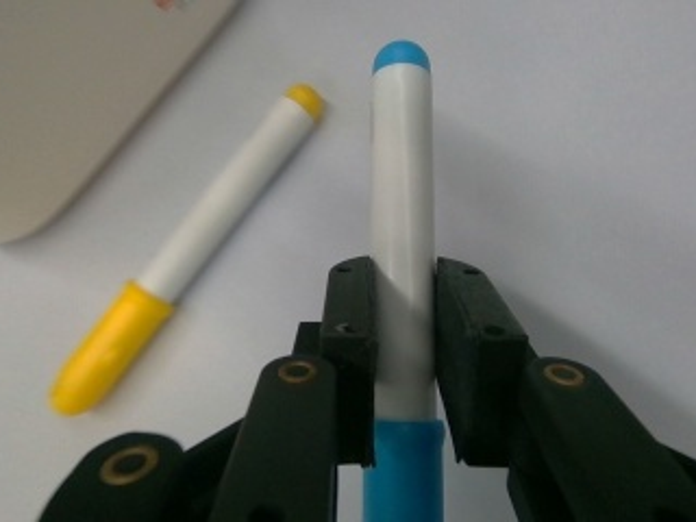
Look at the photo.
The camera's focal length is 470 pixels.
1. How far away from the viewer does the point at [216, 238] sit (cm)? A rough figure will do.
about 16 centimeters
2. What's the distance to the blue marker from the camera position (cm)? A rough figure will do.
about 10 centimeters
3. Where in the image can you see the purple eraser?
not in the image
4. Distance of the point at [216, 377] from the lens (cm)? A rough figure will do.
about 16 centimeters
